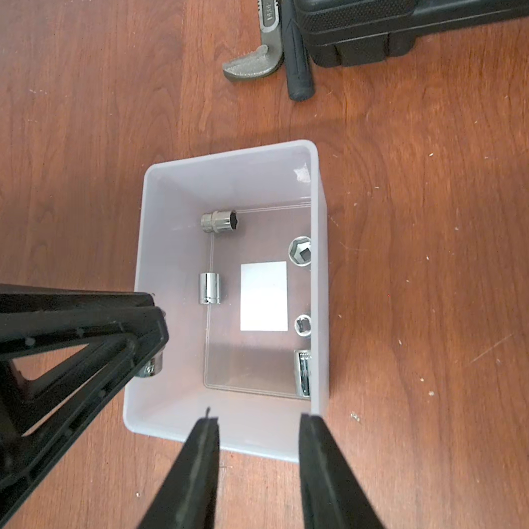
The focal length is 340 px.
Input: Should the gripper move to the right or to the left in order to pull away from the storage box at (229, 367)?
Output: right
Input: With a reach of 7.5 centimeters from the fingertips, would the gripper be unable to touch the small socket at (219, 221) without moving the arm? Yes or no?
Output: yes
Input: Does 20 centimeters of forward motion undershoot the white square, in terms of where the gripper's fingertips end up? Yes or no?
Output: no
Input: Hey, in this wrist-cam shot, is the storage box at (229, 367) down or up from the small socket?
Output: down
